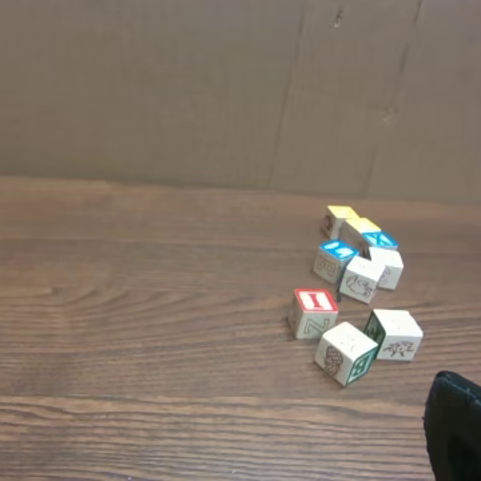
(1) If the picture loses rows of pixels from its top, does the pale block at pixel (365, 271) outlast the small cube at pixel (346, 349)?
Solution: no
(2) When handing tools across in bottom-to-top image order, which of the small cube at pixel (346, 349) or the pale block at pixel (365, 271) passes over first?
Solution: the small cube
